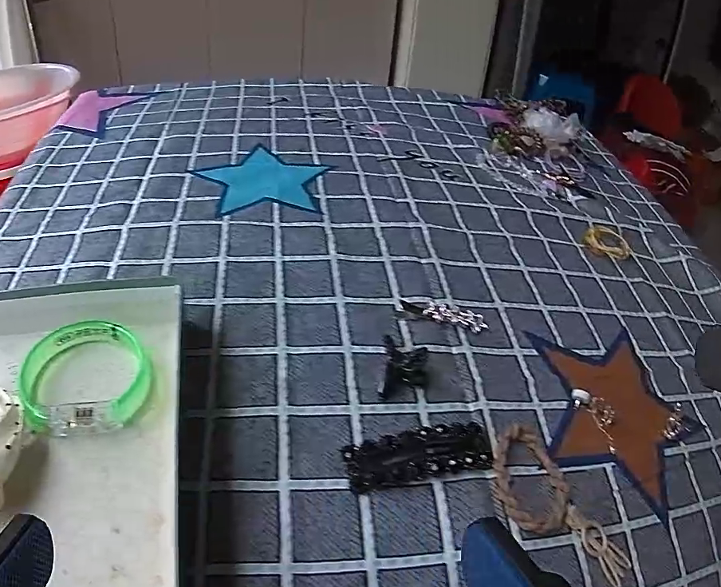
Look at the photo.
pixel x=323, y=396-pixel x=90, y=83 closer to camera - pixel x=323, y=396
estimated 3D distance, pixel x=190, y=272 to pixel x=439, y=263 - 18.5cm
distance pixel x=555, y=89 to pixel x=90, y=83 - 157.0cm
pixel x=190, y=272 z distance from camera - 33.1cm
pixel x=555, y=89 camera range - 157.5cm
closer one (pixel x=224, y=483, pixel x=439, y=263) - pixel x=224, y=483
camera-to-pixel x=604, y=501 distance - 24.8cm
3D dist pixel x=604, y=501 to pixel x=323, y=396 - 18.1cm
